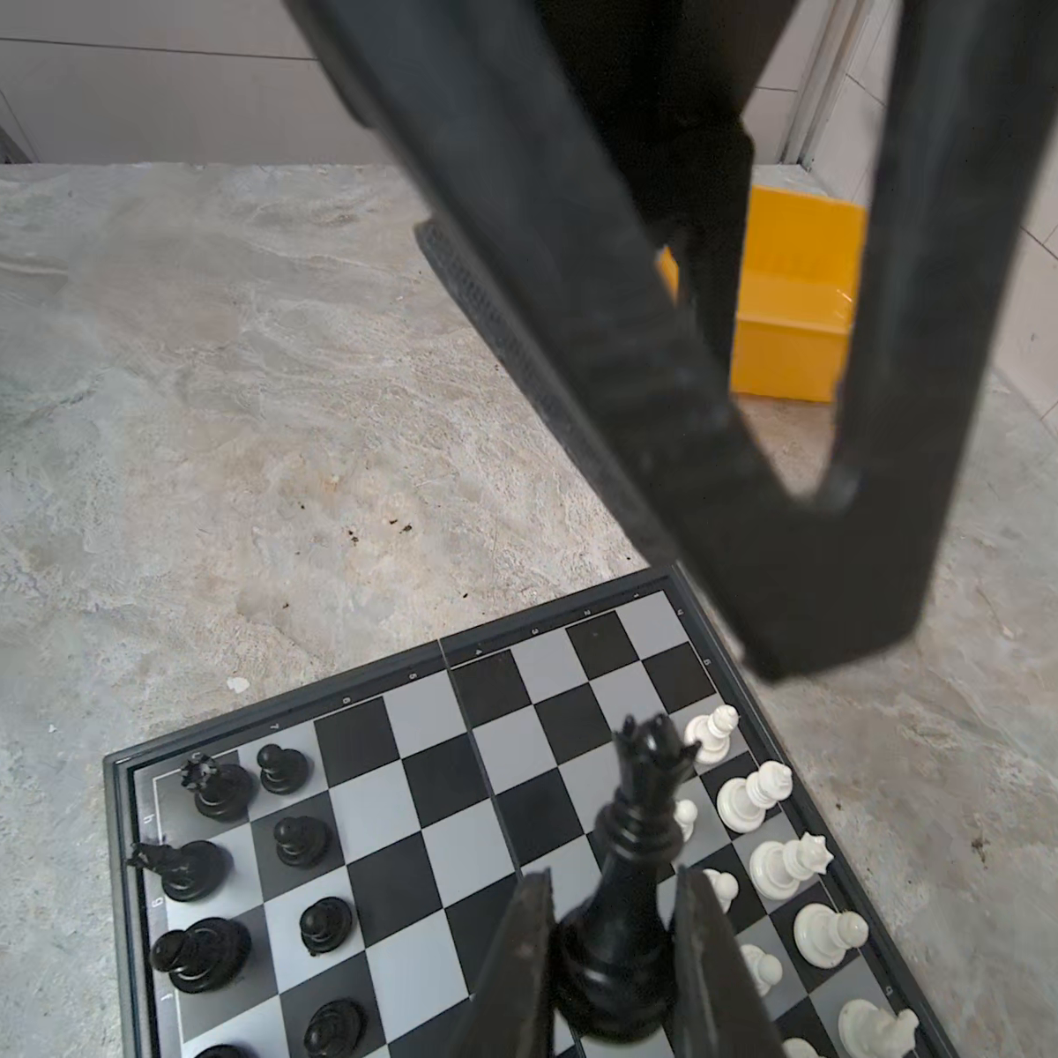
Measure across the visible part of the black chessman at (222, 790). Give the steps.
True span ≈ 2.5 cm
Edges: (182, 777), (249, 799)
Apparent span = sqrt((249 - 182)^2 + (799 - 777)^2) = 71 px
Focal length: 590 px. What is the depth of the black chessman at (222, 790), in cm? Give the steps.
Distance from the camera = focal length * true span / apparent span = 590 * 2.5 / 71 = 20.8 cm
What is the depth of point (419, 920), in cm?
21.2
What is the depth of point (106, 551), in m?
0.283
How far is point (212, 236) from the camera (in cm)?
41.5
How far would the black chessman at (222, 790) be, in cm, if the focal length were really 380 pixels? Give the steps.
Distance from the camera = focal length * true span / apparent span = 380 * 2.5 / 71 = 13.4 cm
